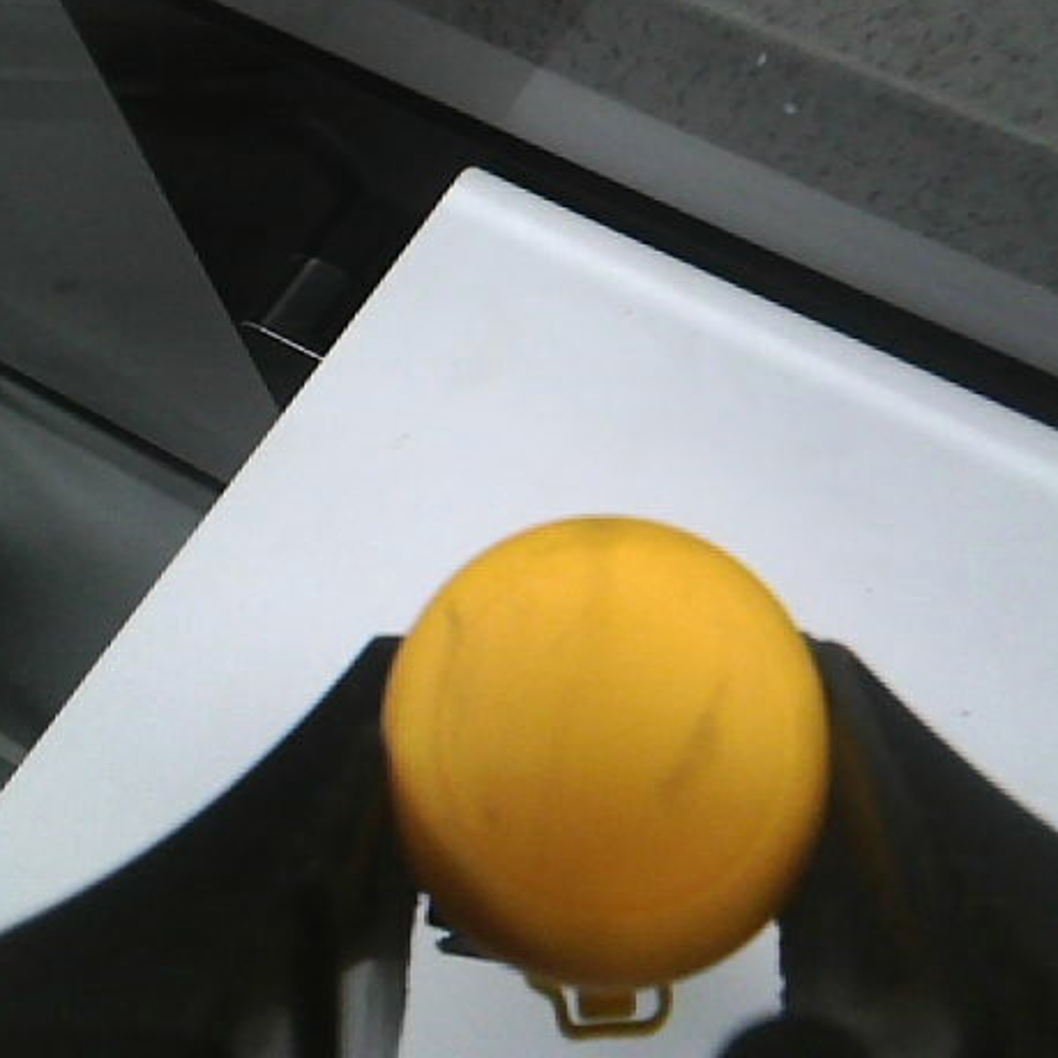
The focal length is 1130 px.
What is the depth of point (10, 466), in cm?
109.7
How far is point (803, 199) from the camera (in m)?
0.285
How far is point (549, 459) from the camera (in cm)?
30.7
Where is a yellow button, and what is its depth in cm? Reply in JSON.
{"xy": [607, 736], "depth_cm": 9.7}
